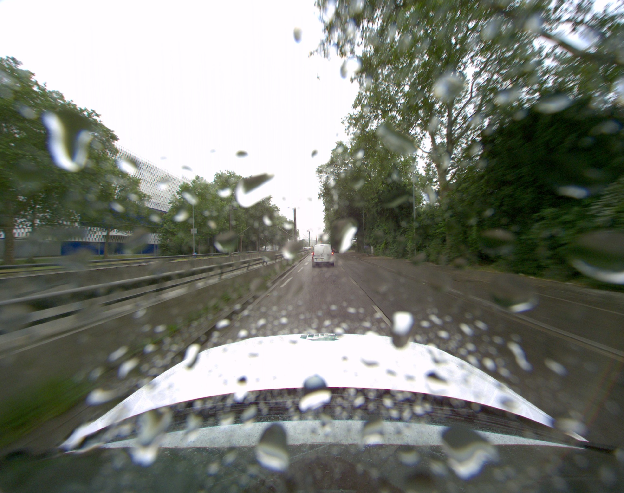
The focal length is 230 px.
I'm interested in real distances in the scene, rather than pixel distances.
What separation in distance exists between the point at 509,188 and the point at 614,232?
3.75 meters

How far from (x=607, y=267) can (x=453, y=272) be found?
5278 millimetres

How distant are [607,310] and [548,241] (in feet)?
15.0

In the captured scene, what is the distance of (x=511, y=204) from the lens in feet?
32.5

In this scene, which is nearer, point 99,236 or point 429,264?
point 429,264

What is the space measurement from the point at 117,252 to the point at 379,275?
6917 centimetres

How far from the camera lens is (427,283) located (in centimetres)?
975

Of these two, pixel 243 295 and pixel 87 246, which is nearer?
pixel 243 295

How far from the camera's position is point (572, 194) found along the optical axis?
828 centimetres

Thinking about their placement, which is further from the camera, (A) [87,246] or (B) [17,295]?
(A) [87,246]

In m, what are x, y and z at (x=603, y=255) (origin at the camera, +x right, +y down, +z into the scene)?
(8.88, 0.32, 7.23)

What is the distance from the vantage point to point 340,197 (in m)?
42.8

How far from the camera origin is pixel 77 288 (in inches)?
390

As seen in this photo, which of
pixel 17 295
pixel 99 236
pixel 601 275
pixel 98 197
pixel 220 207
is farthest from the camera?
pixel 99 236

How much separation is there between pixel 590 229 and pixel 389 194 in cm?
2076

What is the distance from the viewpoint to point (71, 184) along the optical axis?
2353 centimetres

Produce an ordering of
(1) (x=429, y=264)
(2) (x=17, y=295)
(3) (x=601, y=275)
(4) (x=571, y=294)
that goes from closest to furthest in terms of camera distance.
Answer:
(4) (x=571, y=294) < (3) (x=601, y=275) < (2) (x=17, y=295) < (1) (x=429, y=264)

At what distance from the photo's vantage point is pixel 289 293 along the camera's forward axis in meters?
7.65

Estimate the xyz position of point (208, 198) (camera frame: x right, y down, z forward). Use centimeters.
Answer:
(-2250, -958, 4875)

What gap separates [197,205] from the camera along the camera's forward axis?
44513 millimetres

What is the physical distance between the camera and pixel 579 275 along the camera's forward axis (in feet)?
27.9

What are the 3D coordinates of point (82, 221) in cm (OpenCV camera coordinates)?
(-4288, -427, 4289)

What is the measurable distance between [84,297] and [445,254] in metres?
20.4
